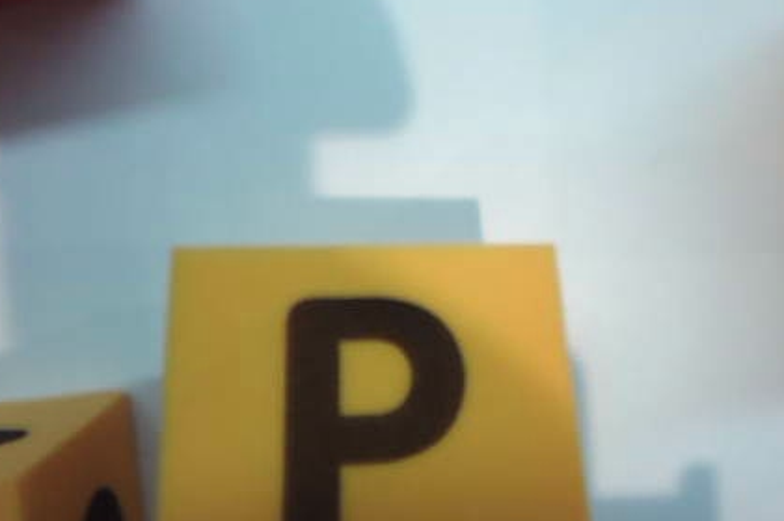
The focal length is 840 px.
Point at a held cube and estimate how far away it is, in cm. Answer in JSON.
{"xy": [365, 453], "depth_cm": 9.6}
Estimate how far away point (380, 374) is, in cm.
9.9
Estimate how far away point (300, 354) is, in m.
0.099
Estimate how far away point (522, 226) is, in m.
0.159
